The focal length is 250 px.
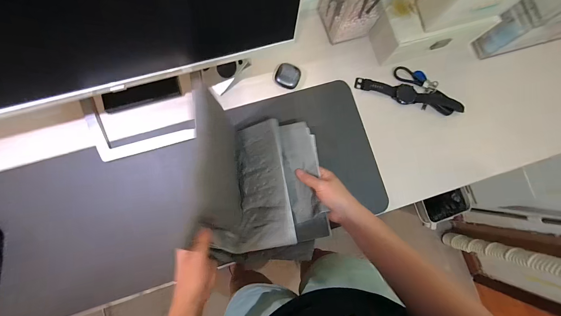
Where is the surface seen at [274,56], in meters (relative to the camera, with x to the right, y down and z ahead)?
(-0.012, -0.222, 0.545)

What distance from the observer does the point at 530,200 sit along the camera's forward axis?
0.87 meters

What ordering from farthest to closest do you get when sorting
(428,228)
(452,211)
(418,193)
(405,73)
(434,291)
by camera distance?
(428,228)
(452,211)
(418,193)
(405,73)
(434,291)

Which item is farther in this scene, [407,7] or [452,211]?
[452,211]

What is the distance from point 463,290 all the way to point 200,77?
61.50 inches

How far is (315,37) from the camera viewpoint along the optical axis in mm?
563

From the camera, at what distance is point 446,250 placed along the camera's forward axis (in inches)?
49.31

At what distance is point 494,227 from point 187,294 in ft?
4.10

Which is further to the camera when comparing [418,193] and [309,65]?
[418,193]

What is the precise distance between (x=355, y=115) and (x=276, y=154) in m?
0.23

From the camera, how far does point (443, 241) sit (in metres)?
1.25

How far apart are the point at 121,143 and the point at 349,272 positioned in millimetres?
548

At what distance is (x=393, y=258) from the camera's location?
1.215 ft

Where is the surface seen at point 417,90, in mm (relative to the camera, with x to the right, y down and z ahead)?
(305, -150, 551)

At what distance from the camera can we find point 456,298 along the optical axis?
318 millimetres

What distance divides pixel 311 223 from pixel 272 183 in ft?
0.35

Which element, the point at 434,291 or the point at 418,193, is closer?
the point at 434,291

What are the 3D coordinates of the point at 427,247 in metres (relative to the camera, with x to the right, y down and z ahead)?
(0.732, 0.445, 1.237)

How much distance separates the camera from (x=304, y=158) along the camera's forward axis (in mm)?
461

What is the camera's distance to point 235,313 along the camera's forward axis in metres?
0.56

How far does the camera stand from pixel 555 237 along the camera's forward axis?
832mm

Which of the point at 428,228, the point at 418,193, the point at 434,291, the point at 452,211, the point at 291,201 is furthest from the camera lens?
the point at 428,228

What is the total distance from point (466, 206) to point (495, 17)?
76.7 cm
